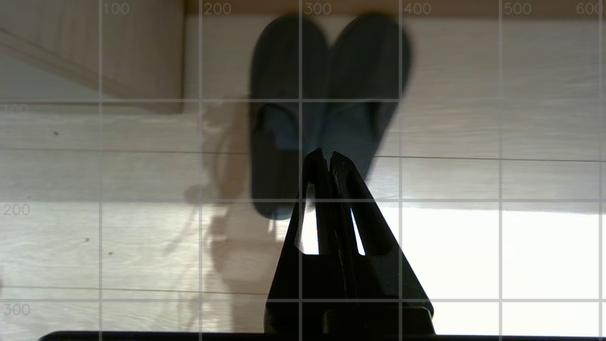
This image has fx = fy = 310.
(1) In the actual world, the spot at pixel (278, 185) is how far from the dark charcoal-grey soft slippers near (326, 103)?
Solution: 0.122 m.
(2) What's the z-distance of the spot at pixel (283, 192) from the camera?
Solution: 0.400 m.
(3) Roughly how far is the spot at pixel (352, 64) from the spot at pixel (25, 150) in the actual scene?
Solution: 0.463 m.
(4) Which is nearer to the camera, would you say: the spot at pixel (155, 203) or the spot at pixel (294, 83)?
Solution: The spot at pixel (294, 83).
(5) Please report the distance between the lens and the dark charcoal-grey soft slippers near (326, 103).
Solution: 0.387 m.
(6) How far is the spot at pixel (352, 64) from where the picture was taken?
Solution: 0.384 m.
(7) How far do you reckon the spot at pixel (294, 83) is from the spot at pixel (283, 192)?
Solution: 0.138 m.
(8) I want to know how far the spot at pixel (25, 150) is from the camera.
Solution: 0.421 m.
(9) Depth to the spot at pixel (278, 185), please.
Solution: 0.401 m.
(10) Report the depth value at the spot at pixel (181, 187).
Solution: 0.421 m.
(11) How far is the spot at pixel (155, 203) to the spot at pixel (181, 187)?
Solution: 0.044 m.
